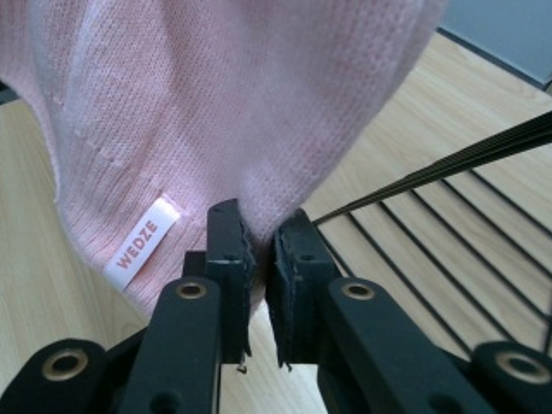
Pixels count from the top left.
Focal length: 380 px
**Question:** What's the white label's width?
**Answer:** ~12 millimeters

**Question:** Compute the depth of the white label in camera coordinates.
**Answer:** ~152 millimeters

